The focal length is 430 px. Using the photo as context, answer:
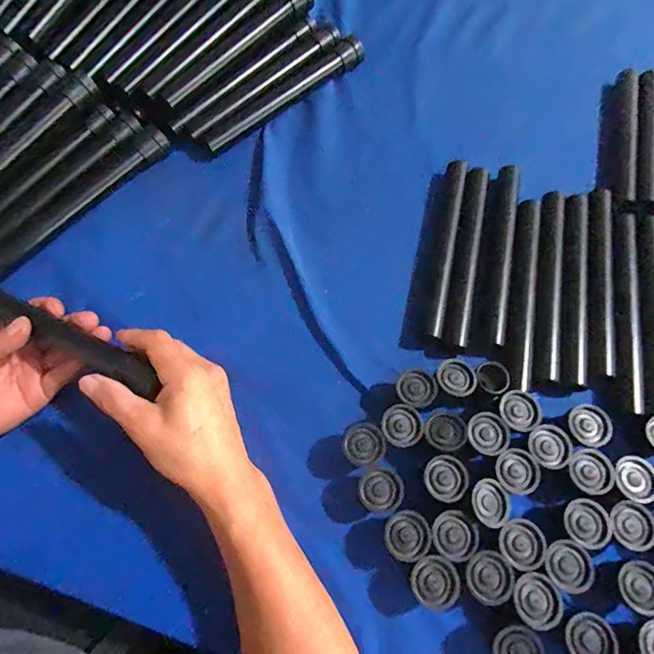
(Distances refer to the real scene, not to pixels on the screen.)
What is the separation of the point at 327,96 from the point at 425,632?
0.58 metres

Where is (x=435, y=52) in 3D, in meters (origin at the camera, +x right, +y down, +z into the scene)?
(0.146, -0.370, 0.581)

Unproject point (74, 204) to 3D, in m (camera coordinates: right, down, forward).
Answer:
(-0.269, -0.131, 0.460)

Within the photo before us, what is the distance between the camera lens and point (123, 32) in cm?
52.0

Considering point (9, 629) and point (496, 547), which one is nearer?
point (496, 547)

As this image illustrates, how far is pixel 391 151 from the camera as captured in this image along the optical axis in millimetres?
538

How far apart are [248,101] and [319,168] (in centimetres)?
11.8

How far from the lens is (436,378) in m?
0.38

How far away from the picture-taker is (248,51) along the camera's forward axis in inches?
20.77

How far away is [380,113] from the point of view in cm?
54.7

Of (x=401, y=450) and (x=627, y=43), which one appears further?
(x=627, y=43)

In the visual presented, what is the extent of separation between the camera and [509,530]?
335 millimetres

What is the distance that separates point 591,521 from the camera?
0.34 meters

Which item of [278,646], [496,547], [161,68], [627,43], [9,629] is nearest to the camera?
[278,646]

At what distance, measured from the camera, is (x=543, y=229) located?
453mm

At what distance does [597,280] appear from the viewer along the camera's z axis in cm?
43.3

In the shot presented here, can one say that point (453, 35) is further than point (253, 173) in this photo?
Yes

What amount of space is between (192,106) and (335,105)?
0.576 ft

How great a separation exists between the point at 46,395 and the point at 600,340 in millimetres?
503

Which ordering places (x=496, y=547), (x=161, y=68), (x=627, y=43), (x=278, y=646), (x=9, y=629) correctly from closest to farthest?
(x=278, y=646) → (x=496, y=547) → (x=9, y=629) → (x=161, y=68) → (x=627, y=43)

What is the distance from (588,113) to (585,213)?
7.00 inches

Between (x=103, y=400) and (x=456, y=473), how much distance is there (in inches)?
10.92

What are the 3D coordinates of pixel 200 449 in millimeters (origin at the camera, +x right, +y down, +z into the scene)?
(-90, 87, 305)
